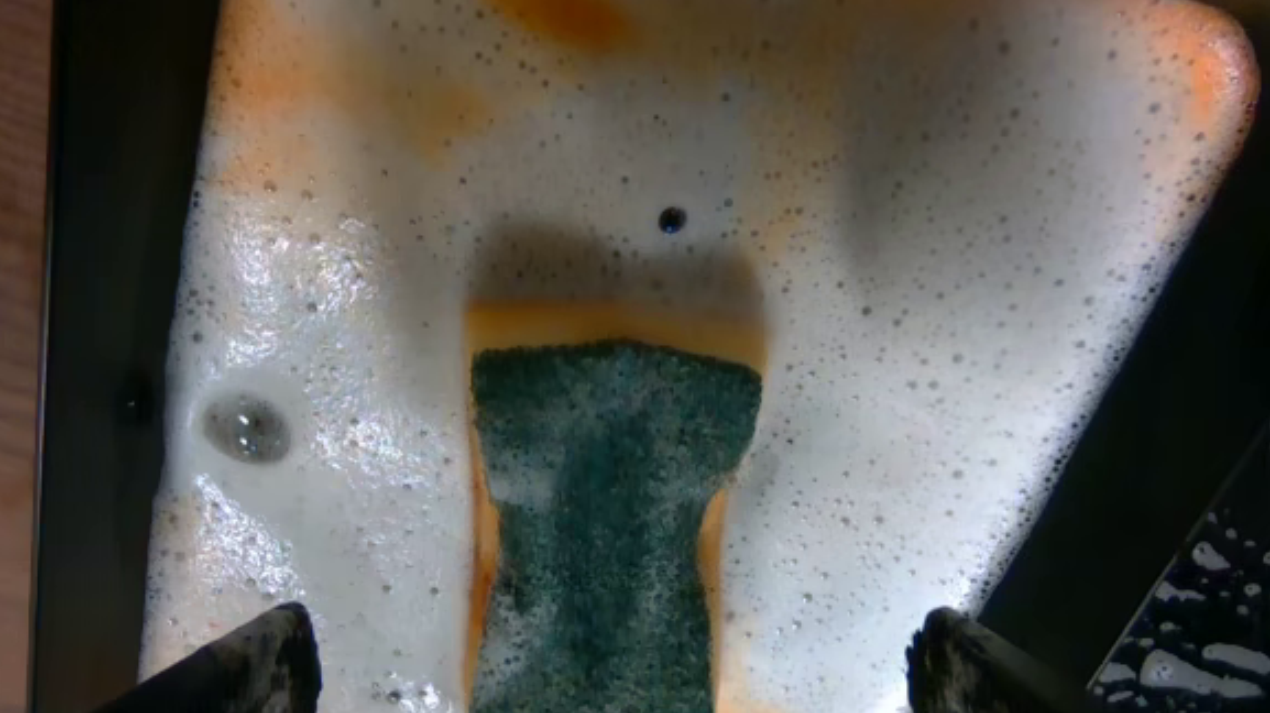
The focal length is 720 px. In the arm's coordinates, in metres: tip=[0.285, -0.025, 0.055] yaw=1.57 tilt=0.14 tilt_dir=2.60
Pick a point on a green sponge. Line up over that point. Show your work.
Green sponge: pixel (610, 544)
Going straight down, the gripper lands at: (595, 510)
Error right in the image ≈ 0.002 m
Error up in the image ≈ -0.007 m
Image right, in the arm's axes = (cos(yaw), sin(yaw)) = (cos(1.57), sin(1.57)) = (0.001, 1.000)
Image up, in the arm's axes = (-sin(yaw), cos(yaw)) = (-1.000, 0.001)
Move = error right × image right + error up × image up = 0.002 × (0.001, 1.000) + (-0.007) × (-1.000, 0.001) = (0.007, 0.002) m
Goal = tip + move = (0.285, -0.025) + (0.007, 0.002) = (0.292, -0.023) m
Distance to move = √(0.007² + 0.002²) = 0.007 m
Lined up before the move (within 0.02 m)? 0.007 < 0.02, so yes
